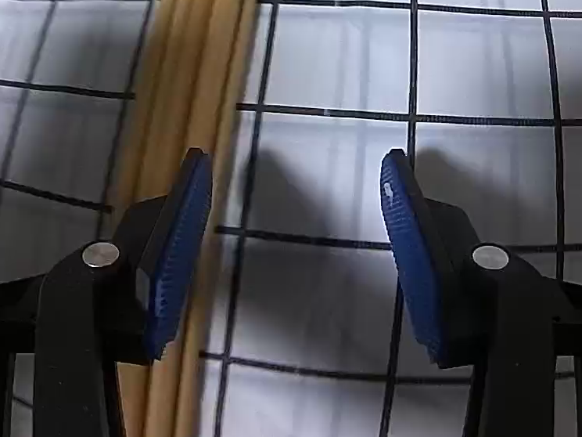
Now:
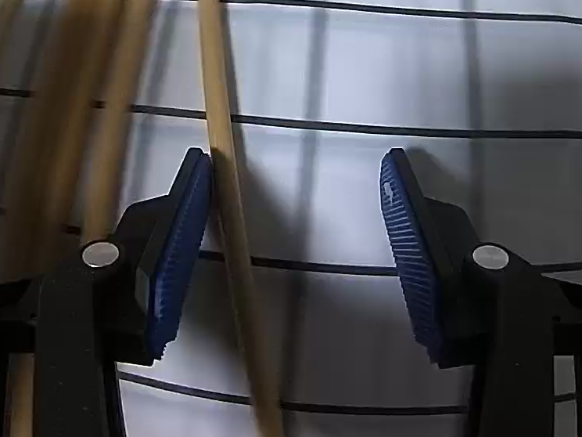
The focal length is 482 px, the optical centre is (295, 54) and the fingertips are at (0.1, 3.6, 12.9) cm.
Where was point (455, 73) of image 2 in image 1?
[538, 68]
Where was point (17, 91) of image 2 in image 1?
[120, 93]
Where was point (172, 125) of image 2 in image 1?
[280, 121]
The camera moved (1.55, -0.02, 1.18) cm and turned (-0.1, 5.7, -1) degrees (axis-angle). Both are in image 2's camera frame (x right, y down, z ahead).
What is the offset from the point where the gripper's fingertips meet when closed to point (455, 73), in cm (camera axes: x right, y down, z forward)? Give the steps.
In image 1: (538, 68)
Lens distortion: too large to triangulate
Depth by eye ≈ 13.7 cm
Right of the camera ≈ 4.7 cm
Down from the camera ≈ 0.6 cm
From the fingertips = (right, down, depth) − fingertips = (4.7, 0.6, 13.7) − (0.1, 3.6, 12.9) = (4.6, -3.0, 0.8) cm
Is that point where the fingertips would close? no
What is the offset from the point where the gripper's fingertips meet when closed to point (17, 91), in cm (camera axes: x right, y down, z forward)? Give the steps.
In image 1: (120, 93)
Lens distortion: too large to triangulate
Depth by eye ≈ 14.0 cm
Right of the camera ≈ -9.2 cm
Down from the camera ≈ 1.2 cm
From the fingertips = (right, down, depth) − fingertips = (-9.2, 1.2, 14.0) − (0.1, 3.6, 12.9) = (-9.3, -2.4, 1.1) cm
Is that point where the fingertips would close? no
